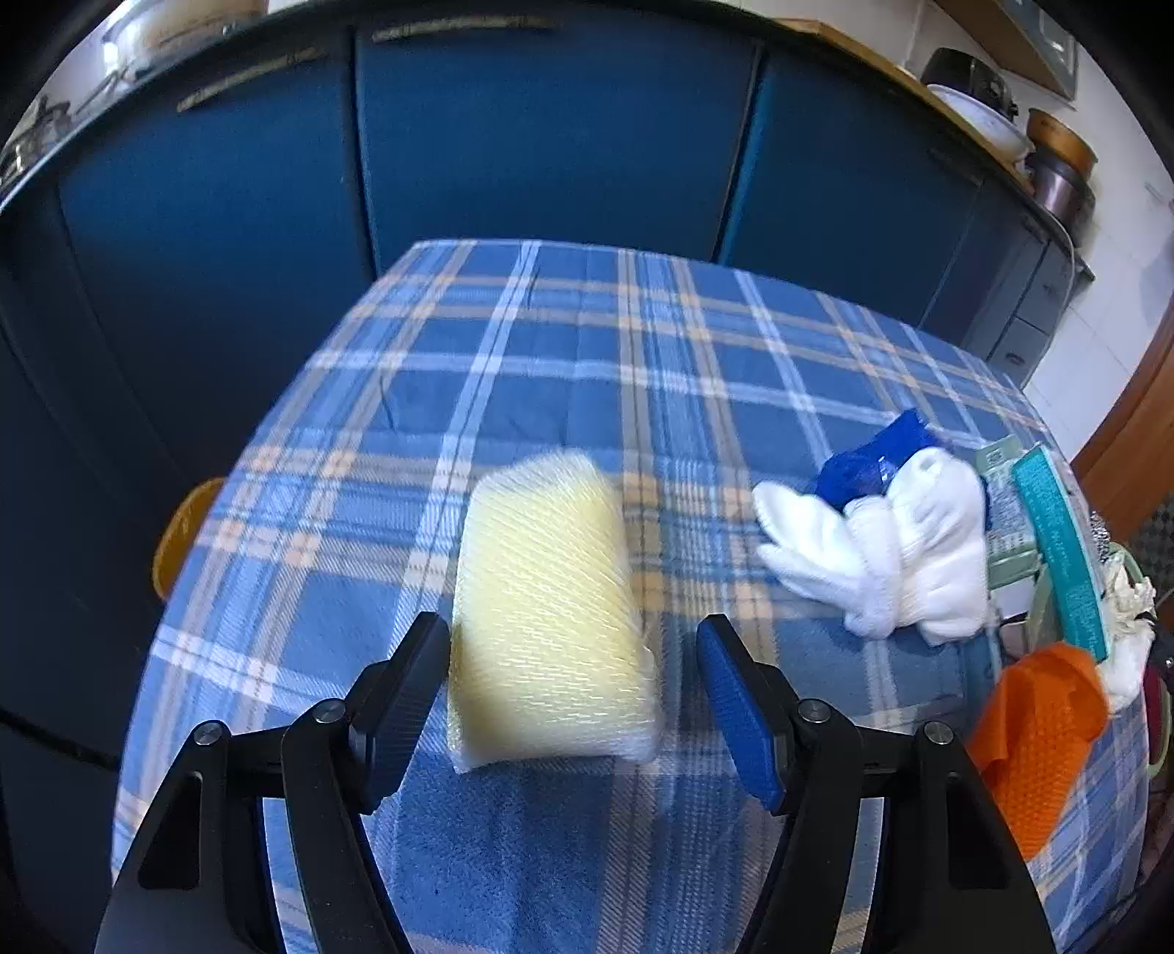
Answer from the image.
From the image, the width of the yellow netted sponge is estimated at 0.05 metres.
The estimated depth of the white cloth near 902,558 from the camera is 0.11 metres.
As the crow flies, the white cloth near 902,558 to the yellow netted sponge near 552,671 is 0.11 metres.
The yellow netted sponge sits 0.10 metres from the camera.
